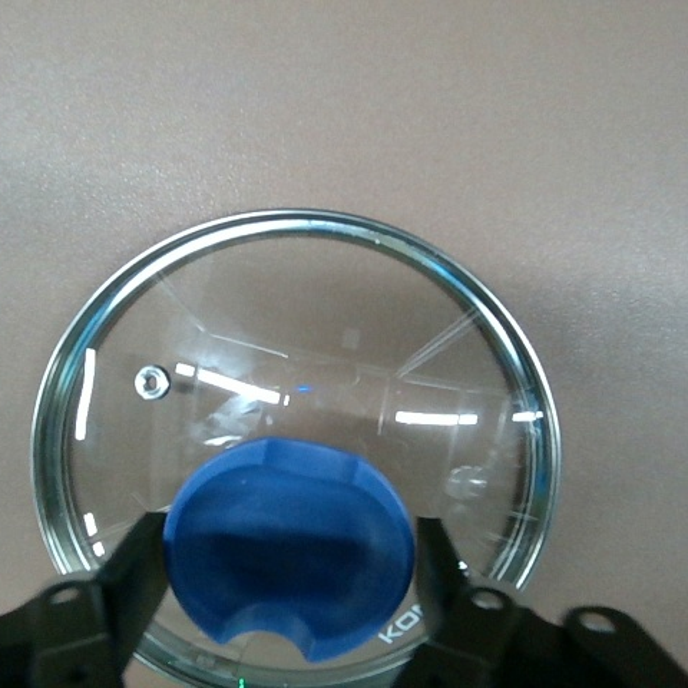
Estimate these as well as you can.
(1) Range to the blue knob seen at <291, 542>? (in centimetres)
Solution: Approximately 13.6 cm.
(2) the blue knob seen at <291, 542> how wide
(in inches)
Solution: roughly 2.4 in
